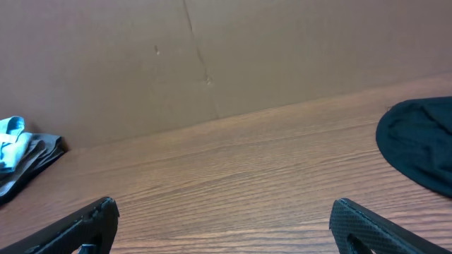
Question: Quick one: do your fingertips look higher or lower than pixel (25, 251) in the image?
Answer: higher

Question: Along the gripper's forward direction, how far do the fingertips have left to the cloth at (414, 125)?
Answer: 0.283 m

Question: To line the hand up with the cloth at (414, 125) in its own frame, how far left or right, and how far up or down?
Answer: right by 0.324 m; down by 0.089 m

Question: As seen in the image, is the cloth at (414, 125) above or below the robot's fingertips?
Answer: above

